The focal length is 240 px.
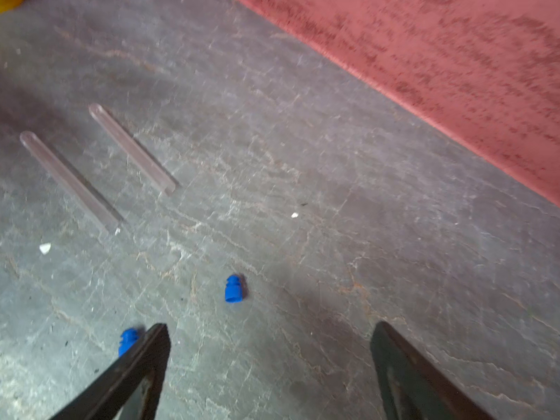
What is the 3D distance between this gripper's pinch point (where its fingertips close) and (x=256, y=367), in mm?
127

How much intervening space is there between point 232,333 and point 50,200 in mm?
219

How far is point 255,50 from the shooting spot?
398 millimetres

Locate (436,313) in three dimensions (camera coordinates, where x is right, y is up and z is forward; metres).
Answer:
(0.159, -0.098, 0.250)

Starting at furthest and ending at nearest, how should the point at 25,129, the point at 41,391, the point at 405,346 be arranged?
the point at 25,129 > the point at 41,391 > the point at 405,346

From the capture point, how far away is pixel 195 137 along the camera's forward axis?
0.957ft

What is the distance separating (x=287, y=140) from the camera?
0.32 metres

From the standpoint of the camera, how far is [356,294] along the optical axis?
24.2cm

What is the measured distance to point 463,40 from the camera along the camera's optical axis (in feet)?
1.07

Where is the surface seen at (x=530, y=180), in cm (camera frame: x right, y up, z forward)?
(36.9, 4.1, 36.9)

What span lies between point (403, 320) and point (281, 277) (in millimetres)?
126

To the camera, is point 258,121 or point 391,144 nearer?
point 258,121

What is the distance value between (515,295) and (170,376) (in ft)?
1.19

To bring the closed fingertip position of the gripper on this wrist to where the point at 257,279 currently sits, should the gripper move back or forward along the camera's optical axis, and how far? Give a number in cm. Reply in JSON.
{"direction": "forward", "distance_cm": 13.4}

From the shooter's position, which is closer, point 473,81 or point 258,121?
point 258,121

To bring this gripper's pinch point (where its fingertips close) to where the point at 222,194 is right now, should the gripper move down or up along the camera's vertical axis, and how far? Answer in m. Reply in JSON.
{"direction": "up", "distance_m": 0.066}

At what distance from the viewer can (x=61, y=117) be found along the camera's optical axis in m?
0.27

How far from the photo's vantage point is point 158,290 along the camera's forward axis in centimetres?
20.7

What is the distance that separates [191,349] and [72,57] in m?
0.40

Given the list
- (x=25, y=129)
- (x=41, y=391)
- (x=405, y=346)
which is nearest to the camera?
(x=405, y=346)

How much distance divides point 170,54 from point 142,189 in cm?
23.2

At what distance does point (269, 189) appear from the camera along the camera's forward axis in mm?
278

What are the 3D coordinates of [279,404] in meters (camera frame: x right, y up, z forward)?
(-0.001, -0.145, 0.190)

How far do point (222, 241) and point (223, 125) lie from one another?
15.4cm

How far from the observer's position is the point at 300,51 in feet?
1.38

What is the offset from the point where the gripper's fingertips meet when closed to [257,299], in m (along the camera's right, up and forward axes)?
(-0.017, -0.029, 0.126)

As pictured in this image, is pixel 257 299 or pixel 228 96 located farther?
pixel 228 96
